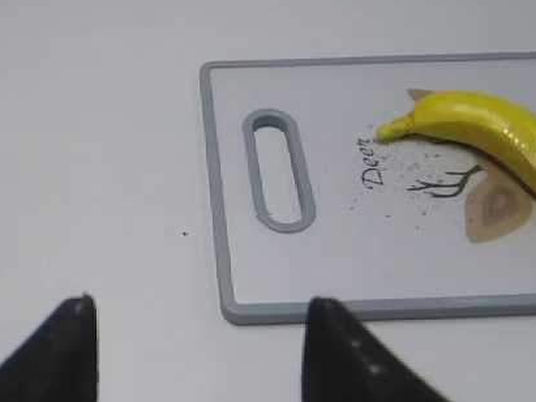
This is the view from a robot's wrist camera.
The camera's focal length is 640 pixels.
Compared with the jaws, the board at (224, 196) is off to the right.
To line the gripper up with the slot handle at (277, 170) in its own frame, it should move 0.058 meters right and 0.081 meters down.
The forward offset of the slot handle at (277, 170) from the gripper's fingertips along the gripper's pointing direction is 0.321 meters.
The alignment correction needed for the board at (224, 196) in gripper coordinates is 0.020 meters right and 0.092 meters down.
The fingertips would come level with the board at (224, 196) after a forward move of 0.300 meters.
